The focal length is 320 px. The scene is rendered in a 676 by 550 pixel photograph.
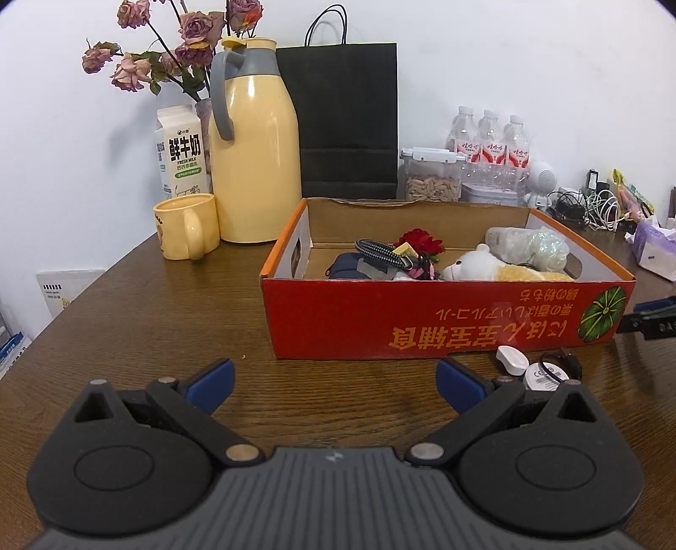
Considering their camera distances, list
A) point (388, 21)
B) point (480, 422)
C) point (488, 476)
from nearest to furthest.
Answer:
point (488, 476) → point (480, 422) → point (388, 21)

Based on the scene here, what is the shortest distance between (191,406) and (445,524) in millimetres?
69

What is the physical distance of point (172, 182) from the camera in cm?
47.3

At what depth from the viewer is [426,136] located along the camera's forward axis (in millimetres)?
605

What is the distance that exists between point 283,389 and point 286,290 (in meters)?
0.070

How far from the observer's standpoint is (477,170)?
0.580m

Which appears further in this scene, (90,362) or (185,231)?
(185,231)

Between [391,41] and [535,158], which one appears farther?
[535,158]

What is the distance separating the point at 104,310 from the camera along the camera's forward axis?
0.972 ft

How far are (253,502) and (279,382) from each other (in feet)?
0.572

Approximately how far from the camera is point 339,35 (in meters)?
0.504

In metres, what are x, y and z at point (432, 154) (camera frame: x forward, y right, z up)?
(0.493, 0.164, 0.220)

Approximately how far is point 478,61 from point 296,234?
0.588 meters

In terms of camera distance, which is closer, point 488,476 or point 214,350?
point 488,476

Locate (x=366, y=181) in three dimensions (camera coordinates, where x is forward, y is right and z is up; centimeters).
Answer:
(54.4, 5.4, 18.1)

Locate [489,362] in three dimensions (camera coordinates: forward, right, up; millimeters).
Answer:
(221, 120, -62)

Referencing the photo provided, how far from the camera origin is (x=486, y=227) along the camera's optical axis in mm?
401

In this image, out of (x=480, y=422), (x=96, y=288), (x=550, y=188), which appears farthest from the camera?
(x=550, y=188)

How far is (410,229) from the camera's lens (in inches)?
16.12

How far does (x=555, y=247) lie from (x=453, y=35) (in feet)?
1.794

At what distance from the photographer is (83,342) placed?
0.244m

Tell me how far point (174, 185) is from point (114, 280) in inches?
7.97

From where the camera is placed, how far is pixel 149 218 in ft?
2.287
